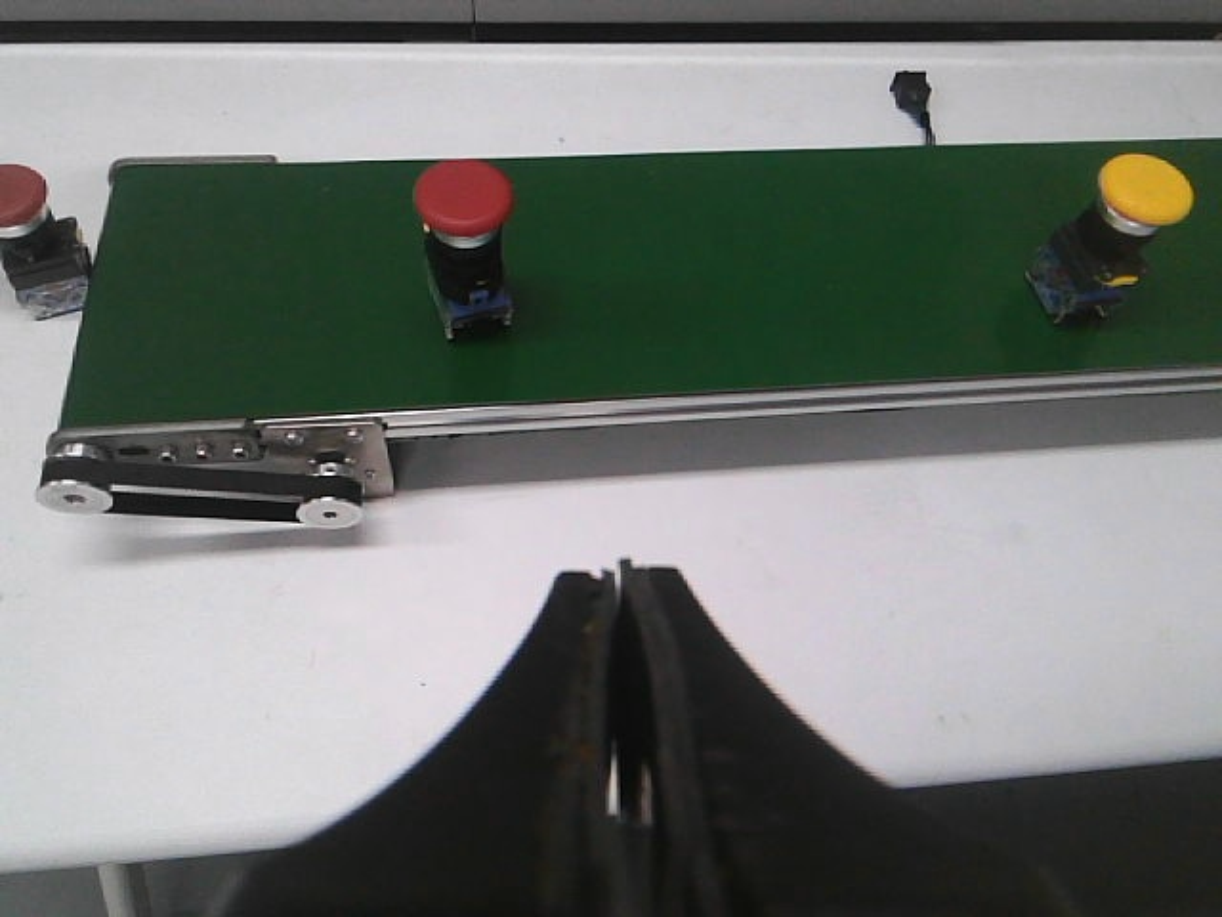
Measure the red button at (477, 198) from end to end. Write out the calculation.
Actual size ≈ 3.6 cm
Endpoints: (415, 198), (512, 198)
Size in pixels = 512 - 415 = 97 px
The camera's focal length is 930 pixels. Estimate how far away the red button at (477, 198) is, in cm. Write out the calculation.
Distance = focal length × actual size / size in pixels = 930 × 3.6 / 97 = 34.5 cm
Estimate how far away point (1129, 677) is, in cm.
42.4
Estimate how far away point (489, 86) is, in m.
0.600
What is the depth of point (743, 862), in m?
0.061
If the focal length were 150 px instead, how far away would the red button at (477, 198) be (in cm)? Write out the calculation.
Distance = focal length × actual size / size in pixels = 150 × 3.6 / 97 = 5.6 cm
